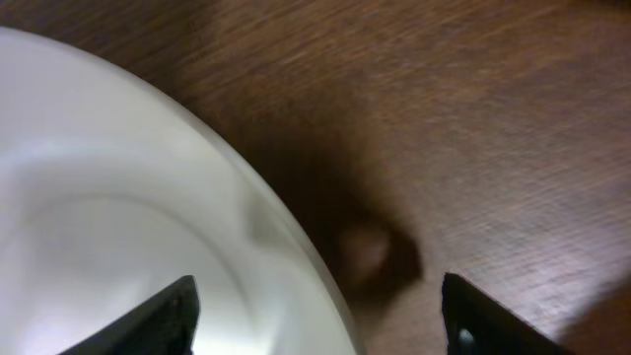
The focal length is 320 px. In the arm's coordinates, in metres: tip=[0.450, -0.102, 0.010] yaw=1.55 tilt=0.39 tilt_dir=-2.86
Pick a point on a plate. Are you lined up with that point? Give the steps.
Plate: pixel (139, 207)
Where the gripper would land: (316, 277)
Gap right in the image ≈ -0.064 m
Gap up in the image ≈ 0.022 m
Image right, in the arm's axes = (cos(yaw), sin(yaw)) = (cos(1.55), sin(1.55)) = (0.021, 1.000)
Image up, in the arm's axes = (-sin(yaw), cos(yaw)) = (-1.000, 0.021)
Move = gap right × image right + gap up × image up = -0.064 × (0.021, 1.000) + 0.022 × (-1.000, 0.021) = (-0.023, -0.064) m
Target = tip + move = (0.450, -0.102) + (-0.023, -0.064) = (0.427, -0.166) m
Distance to move = √((-0.023)² + (-0.064)²) = 0.068 m
Lined up (within 0.02 m)? 0.068 ≥ 0.02, so no
